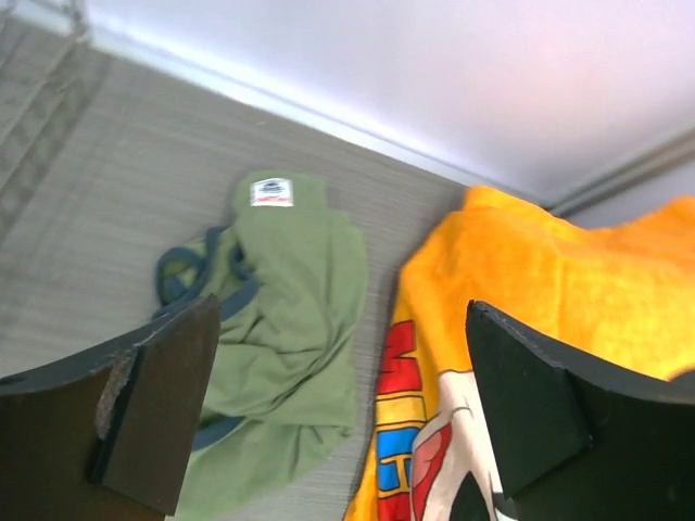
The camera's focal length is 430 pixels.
what is distance between the crumpled olive-green cloth garment near (x=292, y=315) and the point at (x=407, y=354)
(Unit: cm)

That's roughly 13.1 cm.

Compute the depth of the point at (x=370, y=289) in camera coordinates. (Unit: cm)

The camera is 51.4 cm from the point at (x=370, y=289).

What's the z-distance of the crumpled olive-green cloth garment near (x=292, y=315) from the camera (cm)?

Estimated at 41.3 cm.

Estimate the distance between the camera and the point at (x=85, y=43). (Unit: cm)

Estimated at 47.2 cm.

For the log: distance between the point at (x=125, y=266) and the point at (x=636, y=187) (cm)?

64.0 cm or so.

